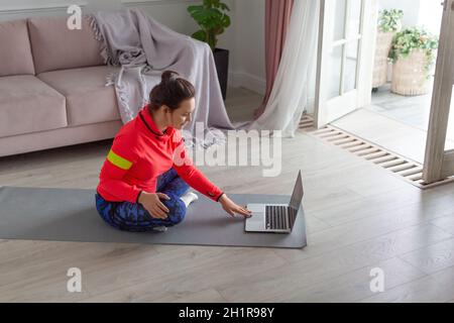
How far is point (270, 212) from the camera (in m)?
2.852
